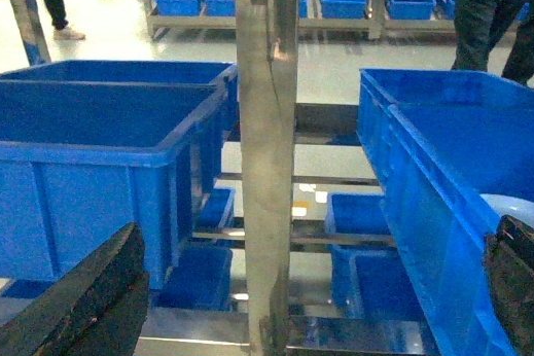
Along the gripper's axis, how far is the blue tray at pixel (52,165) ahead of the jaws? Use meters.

0.278

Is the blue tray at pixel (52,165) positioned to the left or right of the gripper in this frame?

left

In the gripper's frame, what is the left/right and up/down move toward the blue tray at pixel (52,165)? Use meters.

left by 0.241, down by 0.162

